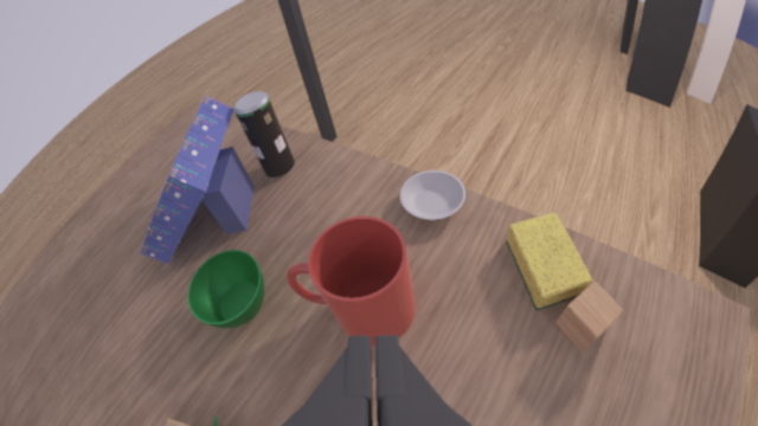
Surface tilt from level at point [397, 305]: 90 deg
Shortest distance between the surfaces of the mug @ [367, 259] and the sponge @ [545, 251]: 124 mm
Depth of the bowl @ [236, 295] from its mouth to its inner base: 45 mm
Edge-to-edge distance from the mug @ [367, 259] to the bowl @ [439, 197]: 79 mm
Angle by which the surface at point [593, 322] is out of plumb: 89 deg
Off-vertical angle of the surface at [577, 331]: 0 deg
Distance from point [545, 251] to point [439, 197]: 161 mm
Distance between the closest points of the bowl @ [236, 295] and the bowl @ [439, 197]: 189 mm
